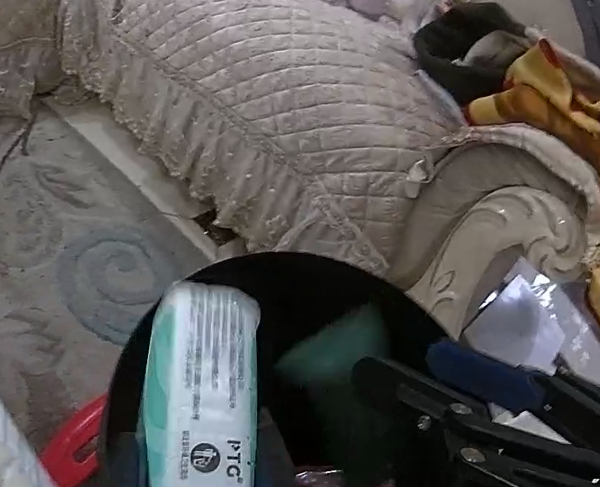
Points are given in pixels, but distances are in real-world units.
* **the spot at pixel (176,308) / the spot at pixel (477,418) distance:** 96 mm.
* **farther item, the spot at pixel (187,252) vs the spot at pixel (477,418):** The spot at pixel (187,252).
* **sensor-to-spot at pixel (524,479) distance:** 98 mm.
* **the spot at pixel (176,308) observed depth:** 119 mm.
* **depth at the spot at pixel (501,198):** 529 mm.
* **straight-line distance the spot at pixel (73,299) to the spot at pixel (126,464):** 672 mm.
